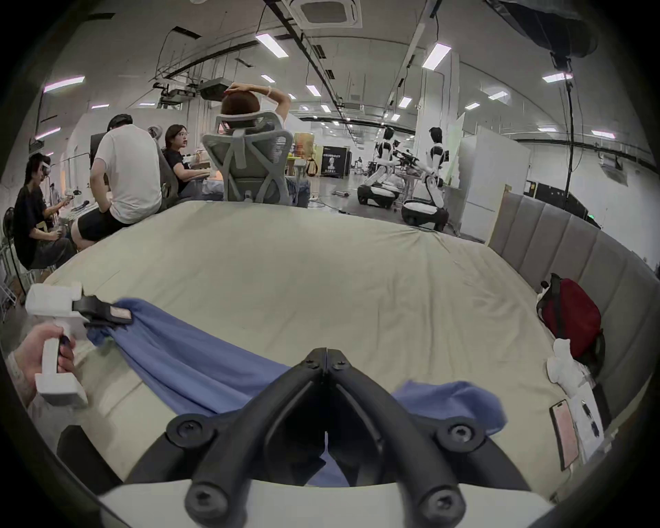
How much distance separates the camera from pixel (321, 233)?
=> 0.730 m
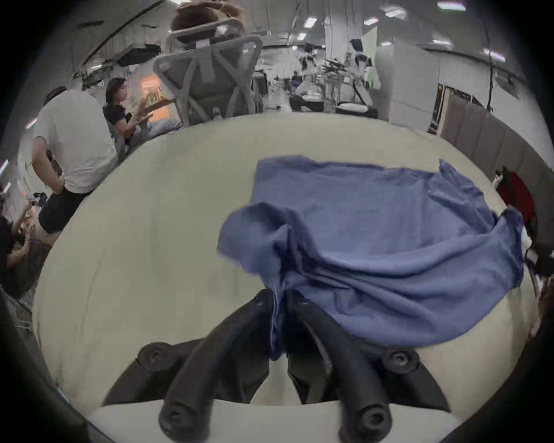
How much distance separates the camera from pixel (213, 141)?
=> 0.491 m
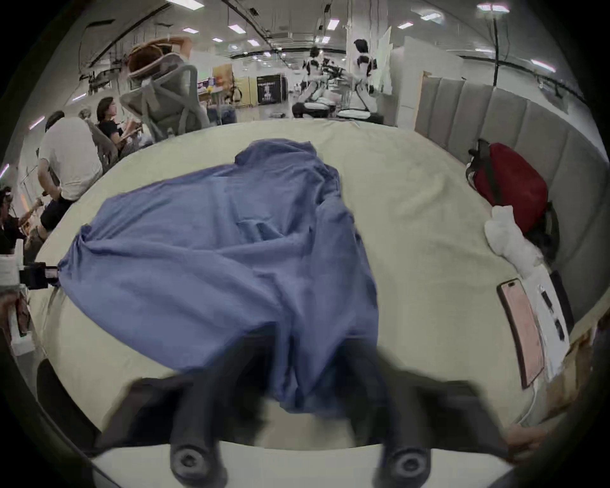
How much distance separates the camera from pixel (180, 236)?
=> 0.209 m
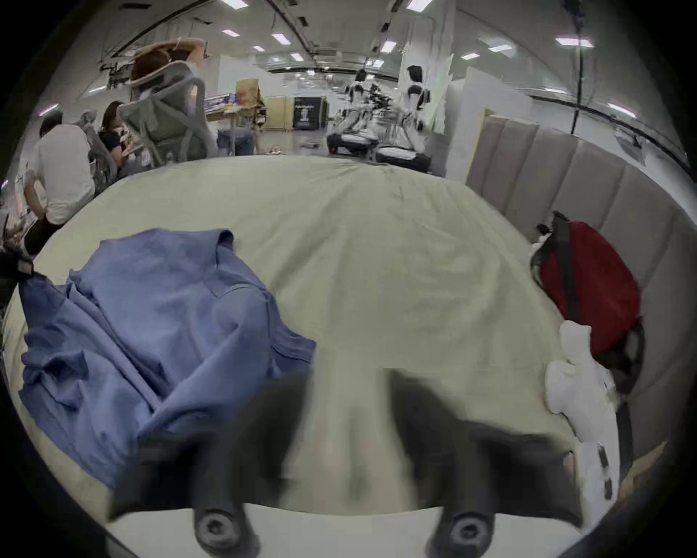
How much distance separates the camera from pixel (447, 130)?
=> 2.185 m
